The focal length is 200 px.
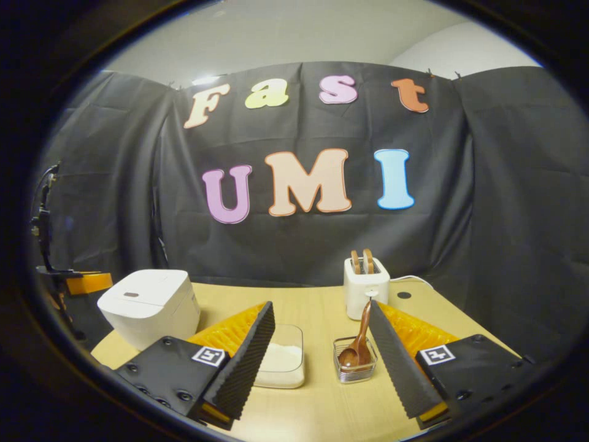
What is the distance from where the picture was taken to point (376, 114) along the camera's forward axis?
30.90 inches

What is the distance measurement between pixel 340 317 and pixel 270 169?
0.73 meters

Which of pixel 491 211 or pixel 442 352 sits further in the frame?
pixel 491 211

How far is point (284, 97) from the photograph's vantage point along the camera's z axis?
0.84m

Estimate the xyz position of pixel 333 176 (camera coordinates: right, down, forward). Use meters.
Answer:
(0.167, -0.223, 0.835)

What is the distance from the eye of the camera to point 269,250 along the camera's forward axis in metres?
0.90

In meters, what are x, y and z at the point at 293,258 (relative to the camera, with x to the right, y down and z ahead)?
(-0.007, 0.195, 0.889)

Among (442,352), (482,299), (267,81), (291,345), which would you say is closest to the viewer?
(442,352)

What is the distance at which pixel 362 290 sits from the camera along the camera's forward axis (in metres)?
0.48

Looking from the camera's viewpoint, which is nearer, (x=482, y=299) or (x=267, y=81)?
(x=482, y=299)

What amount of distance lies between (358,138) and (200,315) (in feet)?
3.42

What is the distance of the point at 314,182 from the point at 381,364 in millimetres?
792

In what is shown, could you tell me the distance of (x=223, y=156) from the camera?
90.3cm

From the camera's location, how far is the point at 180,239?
0.94m

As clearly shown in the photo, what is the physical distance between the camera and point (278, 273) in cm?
90.6

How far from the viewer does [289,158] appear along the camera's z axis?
33.40 inches

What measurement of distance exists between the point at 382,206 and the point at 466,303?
775mm
